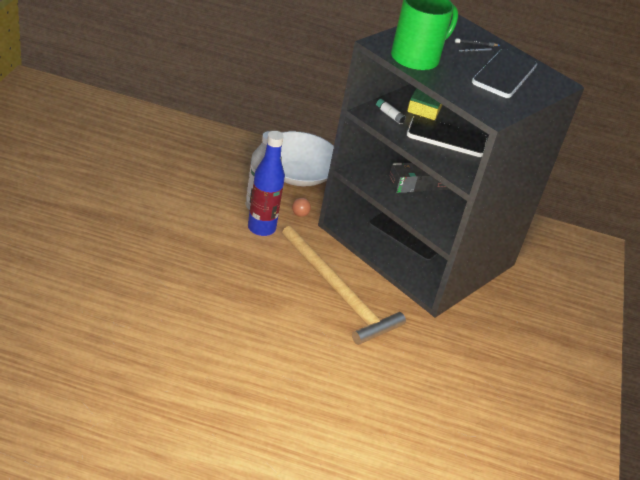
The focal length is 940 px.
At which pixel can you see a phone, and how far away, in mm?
[447,136], 1752 mm

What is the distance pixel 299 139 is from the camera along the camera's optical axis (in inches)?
84.50

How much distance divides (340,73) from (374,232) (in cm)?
199.0

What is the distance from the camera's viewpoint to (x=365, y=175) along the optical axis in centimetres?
187.5

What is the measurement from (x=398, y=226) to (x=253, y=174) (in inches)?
12.85

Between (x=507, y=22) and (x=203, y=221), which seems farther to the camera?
(x=507, y=22)

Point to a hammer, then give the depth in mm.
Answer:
(346, 293), 1802 mm

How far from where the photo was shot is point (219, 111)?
3.501 m

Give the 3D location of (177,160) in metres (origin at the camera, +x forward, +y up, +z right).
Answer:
(2.072, 0.176, -0.315)

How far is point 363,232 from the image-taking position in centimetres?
196.4

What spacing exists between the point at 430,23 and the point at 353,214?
529 millimetres

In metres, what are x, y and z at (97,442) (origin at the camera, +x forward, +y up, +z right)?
(1.489, -0.321, -0.353)

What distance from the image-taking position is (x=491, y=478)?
1555 millimetres

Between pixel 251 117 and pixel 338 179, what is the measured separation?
1660mm

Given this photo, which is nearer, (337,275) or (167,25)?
(337,275)

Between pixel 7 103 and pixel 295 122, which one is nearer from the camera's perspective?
pixel 7 103

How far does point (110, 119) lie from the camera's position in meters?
2.149

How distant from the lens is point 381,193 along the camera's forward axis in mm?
1838

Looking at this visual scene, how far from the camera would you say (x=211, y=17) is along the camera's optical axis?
4.029 meters
